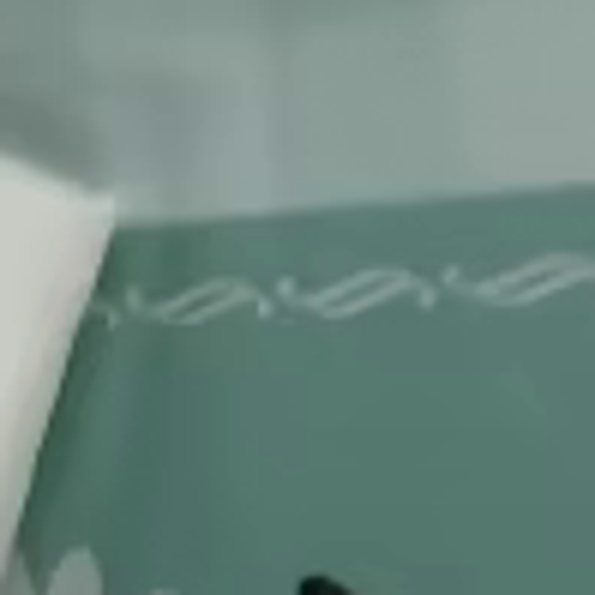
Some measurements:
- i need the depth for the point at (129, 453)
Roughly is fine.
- approximately 32 cm
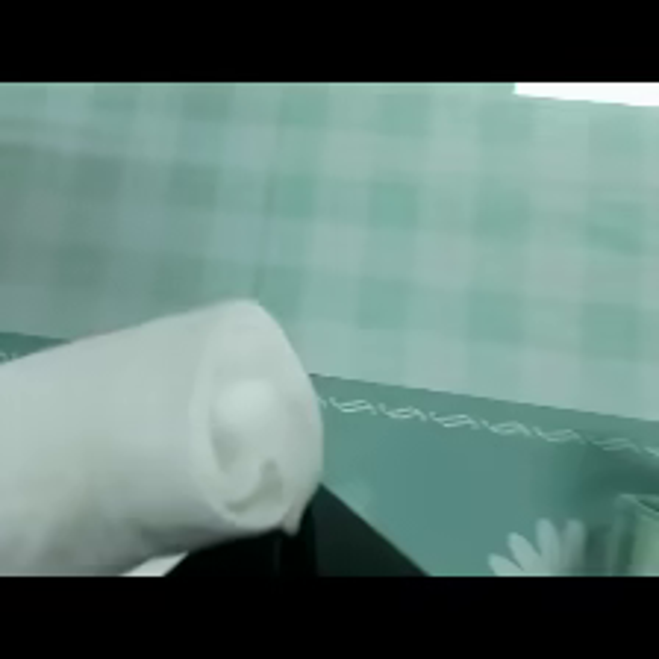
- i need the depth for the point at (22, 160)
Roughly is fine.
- approximately 54 cm
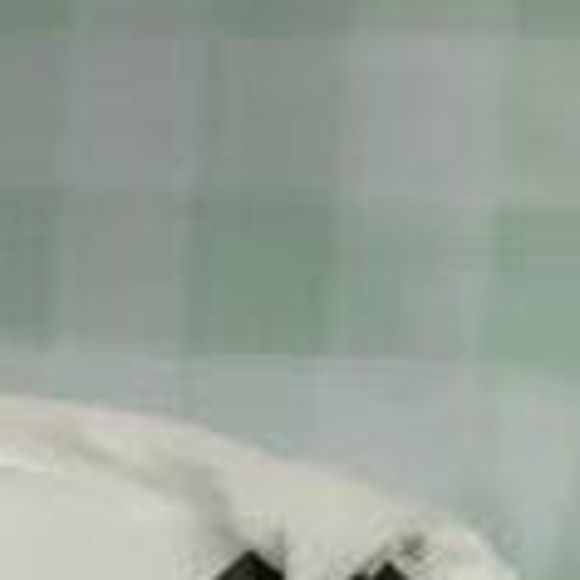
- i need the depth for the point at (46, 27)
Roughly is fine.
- approximately 30 cm
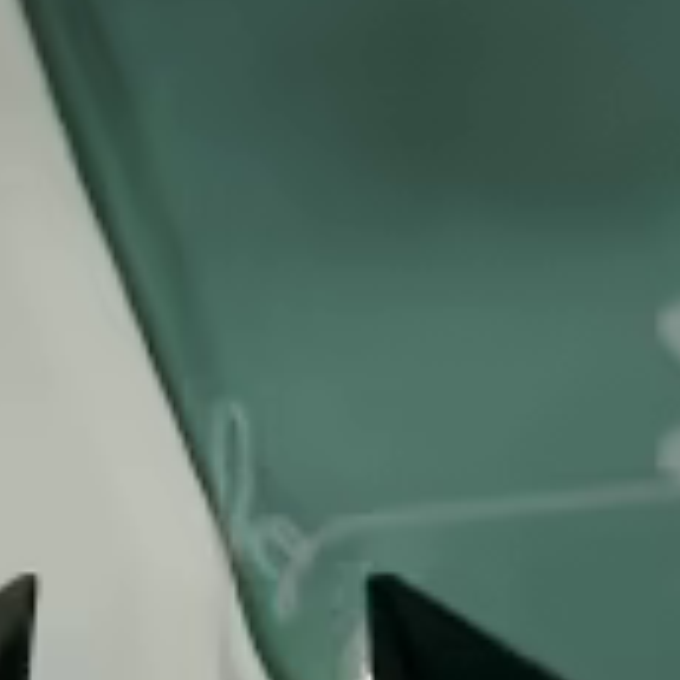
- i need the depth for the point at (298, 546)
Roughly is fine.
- approximately 26 cm
